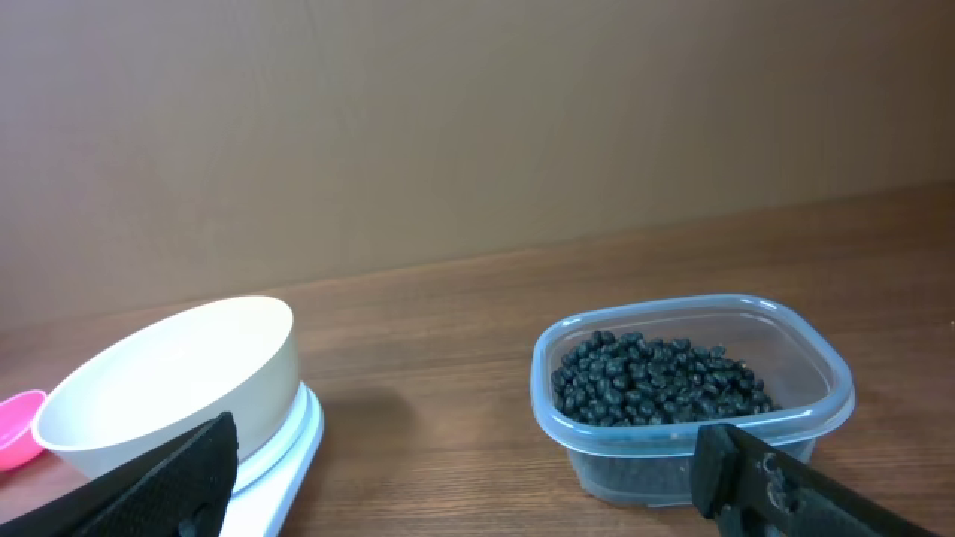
From the wrist cam's point of view, where is the scale @ (x=273, y=470) relative to the gripper's aim, horizontally and vertically? A rough figure will do. Reply in plain English.
To aim the arm at the scale @ (x=273, y=470), jog it 135 mm to the left and 188 mm down.
lateral delta fingertips to the bowl @ (x=206, y=364)
A rough figure will do. Reply in plain English.
To be in line with the bowl @ (x=206, y=364), the fingertips should slide 225 mm to the left.
what's the forward distance to the scale @ (x=273, y=470) from the fingertips along the tool axis
A rough figure will do. Reply in plain English.
In the pointing direction, the distance still to close between the jaws and the scale @ (x=273, y=470) is 165 mm.
How far to go forward till I'm level with the bowl @ (x=206, y=364)? A rough figure will do. Reply in plain English.
Depth-wise, along the approach, the bowl @ (x=206, y=364) lies in front of the fingers by 261 mm.
